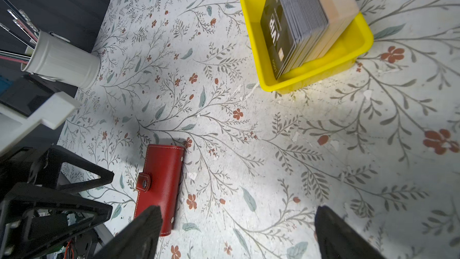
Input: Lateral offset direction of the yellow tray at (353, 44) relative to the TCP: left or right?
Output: Right
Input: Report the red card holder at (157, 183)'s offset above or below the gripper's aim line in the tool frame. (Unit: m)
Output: 0.088 meters down
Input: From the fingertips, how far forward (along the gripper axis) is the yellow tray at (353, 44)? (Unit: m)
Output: 0.106 meters
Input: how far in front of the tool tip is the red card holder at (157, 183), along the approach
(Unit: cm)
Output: 10.6 centimeters
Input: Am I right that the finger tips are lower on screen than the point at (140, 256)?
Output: No
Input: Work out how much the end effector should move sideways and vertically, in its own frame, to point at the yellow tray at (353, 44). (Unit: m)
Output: 0.101 meters right, 0.073 meters up
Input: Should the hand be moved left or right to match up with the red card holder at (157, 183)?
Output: Left
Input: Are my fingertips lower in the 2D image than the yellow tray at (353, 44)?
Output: Yes
